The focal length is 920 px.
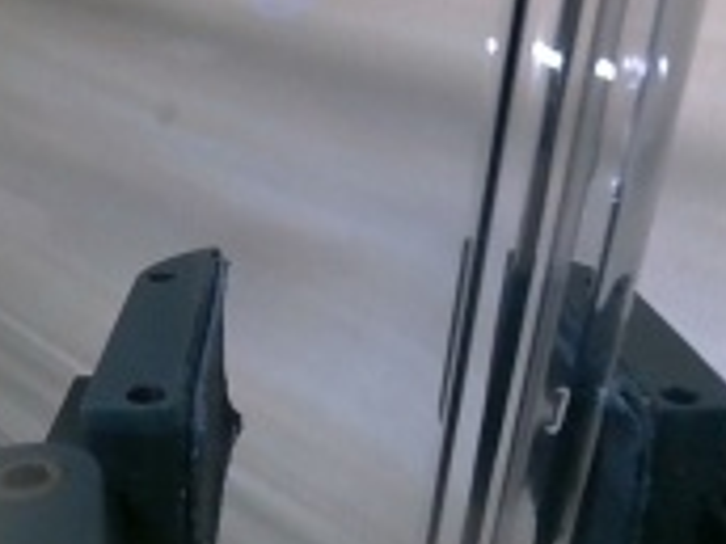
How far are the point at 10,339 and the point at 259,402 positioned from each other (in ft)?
0.212

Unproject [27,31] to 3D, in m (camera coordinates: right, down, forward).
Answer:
(-0.092, -0.066, 0.244)

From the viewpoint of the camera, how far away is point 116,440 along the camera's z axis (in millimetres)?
71

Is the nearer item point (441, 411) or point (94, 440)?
point (94, 440)

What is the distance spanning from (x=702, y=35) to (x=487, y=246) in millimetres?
55

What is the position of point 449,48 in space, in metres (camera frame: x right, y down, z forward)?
(0.017, -0.044, 0.184)

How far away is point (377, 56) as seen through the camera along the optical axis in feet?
0.630

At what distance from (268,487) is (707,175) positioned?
0.297ft

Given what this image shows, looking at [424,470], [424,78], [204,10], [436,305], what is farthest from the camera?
[204,10]

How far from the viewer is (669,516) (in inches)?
2.93

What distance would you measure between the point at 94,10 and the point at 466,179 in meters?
0.125

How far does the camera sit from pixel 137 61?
0.221m

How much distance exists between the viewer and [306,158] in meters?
0.187

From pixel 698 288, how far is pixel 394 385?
2.00 inches

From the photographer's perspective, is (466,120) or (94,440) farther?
(466,120)

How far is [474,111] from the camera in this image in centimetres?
17.4

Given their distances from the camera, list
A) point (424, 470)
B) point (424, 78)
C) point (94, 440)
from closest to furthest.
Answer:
1. point (94, 440)
2. point (424, 470)
3. point (424, 78)

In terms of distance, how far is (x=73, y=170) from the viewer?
21.0 centimetres

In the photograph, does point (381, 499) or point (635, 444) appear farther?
point (381, 499)

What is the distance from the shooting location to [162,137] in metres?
0.205

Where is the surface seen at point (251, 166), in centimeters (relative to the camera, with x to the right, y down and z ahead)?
(-2.4, -2.2, 19.2)

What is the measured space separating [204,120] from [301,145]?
0.027 metres

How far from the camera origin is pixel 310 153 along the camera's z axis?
0.615 feet
